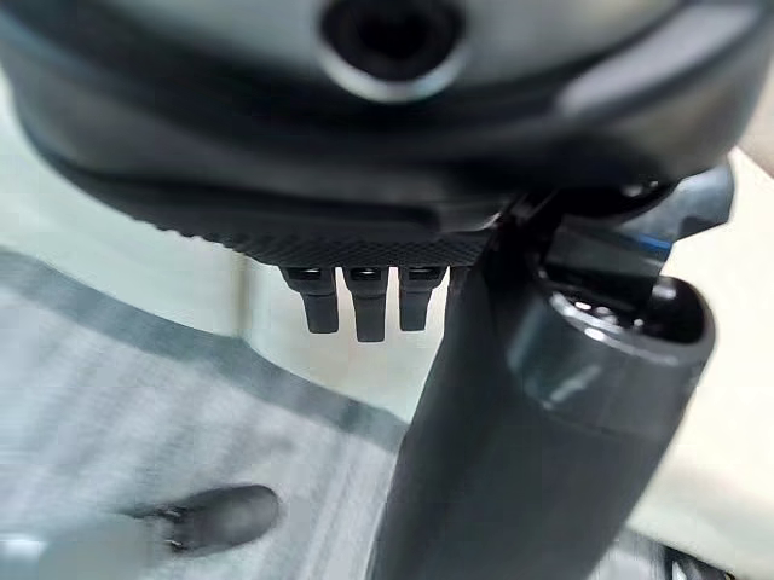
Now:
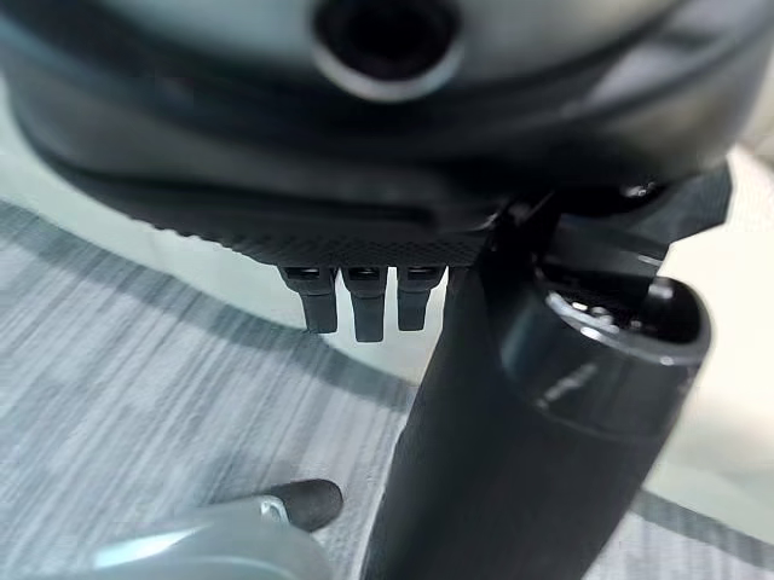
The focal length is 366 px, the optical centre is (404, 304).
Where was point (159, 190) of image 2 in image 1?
on the gripper
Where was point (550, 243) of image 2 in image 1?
on the gripper
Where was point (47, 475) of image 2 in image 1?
out of view
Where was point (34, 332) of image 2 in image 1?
out of view
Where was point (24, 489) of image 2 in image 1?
out of view
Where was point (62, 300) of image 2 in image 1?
out of view
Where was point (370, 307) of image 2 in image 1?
on the gripper
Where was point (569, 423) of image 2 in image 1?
on the gripper
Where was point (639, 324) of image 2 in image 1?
on the gripper
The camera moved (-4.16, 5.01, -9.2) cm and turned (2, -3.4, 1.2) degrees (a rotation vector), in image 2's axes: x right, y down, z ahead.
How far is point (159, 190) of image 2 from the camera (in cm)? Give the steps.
In image 1: it moves with the camera, so can't triangulate
Depth by eye: about 6.1 cm
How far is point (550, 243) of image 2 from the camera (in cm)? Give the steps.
In image 1: it moves with the camera, so can't triangulate
Depth by eye: about 6.4 cm
